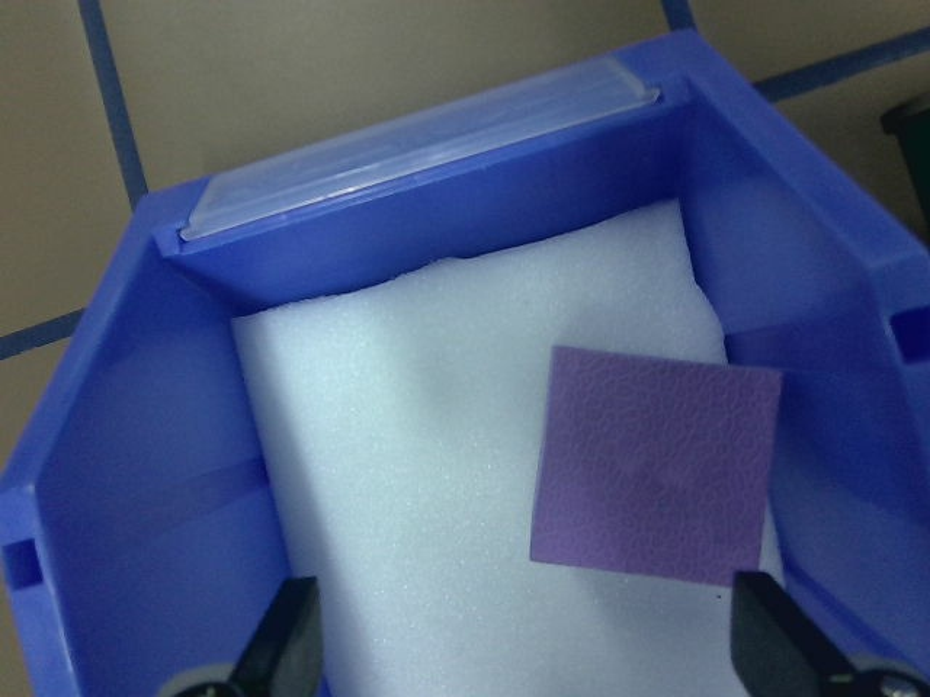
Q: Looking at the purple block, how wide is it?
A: 5.9 centimetres.
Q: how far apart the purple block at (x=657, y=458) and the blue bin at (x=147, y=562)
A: 13.9 centimetres.
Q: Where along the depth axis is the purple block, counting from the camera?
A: 18.0 centimetres.
